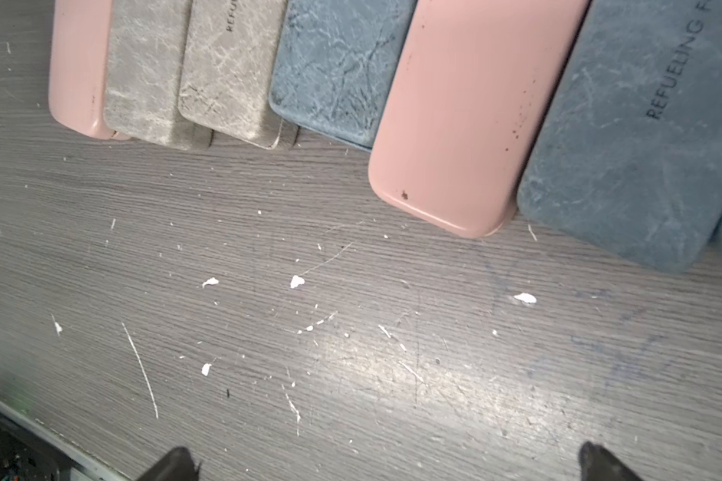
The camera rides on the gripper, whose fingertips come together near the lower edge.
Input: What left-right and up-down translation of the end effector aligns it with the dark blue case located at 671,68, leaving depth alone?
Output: 9.2 cm to the right, 7.6 cm up
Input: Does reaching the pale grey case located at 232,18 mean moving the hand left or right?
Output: left
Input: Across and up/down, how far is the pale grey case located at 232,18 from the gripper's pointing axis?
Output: 9.4 cm to the left, 9.2 cm up
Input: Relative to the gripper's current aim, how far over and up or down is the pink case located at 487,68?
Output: 3.5 cm to the right, 7.3 cm up
